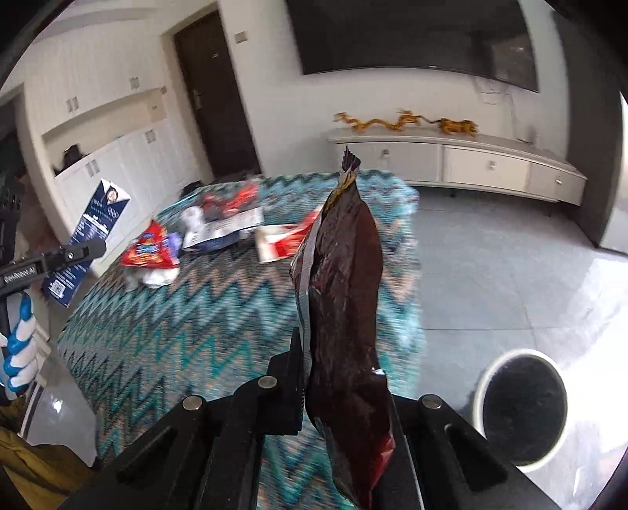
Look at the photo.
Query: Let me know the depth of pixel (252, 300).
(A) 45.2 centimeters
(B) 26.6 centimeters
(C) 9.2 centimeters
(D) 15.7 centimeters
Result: (B) 26.6 centimeters
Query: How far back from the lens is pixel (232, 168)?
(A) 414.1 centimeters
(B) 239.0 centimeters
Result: (B) 239.0 centimeters
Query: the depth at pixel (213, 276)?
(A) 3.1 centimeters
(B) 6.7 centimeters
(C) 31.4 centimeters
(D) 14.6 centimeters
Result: (C) 31.4 centimeters
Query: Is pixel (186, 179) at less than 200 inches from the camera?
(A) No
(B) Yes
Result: (B) Yes
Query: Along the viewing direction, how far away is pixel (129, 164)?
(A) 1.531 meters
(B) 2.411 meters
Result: (A) 1.531 meters
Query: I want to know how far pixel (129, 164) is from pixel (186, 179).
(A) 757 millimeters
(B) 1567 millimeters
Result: (A) 757 millimeters
